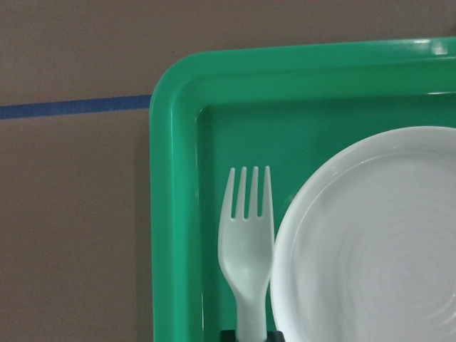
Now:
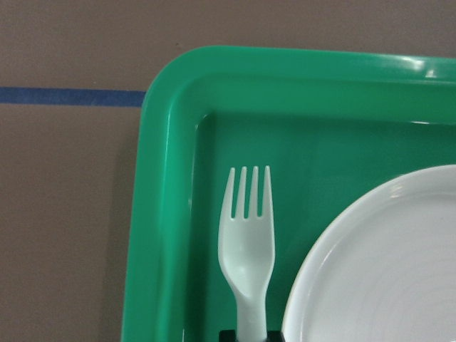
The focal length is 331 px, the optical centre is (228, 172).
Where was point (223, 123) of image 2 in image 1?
[221, 116]
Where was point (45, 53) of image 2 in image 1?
[68, 71]
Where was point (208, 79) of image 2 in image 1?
[202, 80]
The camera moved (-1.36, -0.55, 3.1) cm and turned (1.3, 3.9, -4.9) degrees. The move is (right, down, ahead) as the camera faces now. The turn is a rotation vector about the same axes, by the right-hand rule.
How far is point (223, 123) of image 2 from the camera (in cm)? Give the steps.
Match in image 1: (221, 116)
Lens distortion: small
Corrected for the turn = (221, 116) rotated by (-1.3, -3.9, 4.9) degrees = (203, 122)
Disparity in x = 203 - 223 = -20 px
Pixels from centre = 203 - 228 = -25 px
Depth = (focal length * move right - pixels from centre * move ahead) / disparity = (331 * (-1.36) - (-25) * 3.1) / (-20) = (-450.16 - (-77.5)) / (-20) = -372.66 / (-20) = 18.6 cm
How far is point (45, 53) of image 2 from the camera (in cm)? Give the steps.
Match in image 1: (68, 71)
Lens distortion: small
Corrected for the turn = (68, 71) rotated by (-1.3, -3.9, 4.9) degrees = (50, 61)
Disparity in y = 61 - 53 = 8 px, too small to triangulate
Depth by eye ~ 19.4 cm
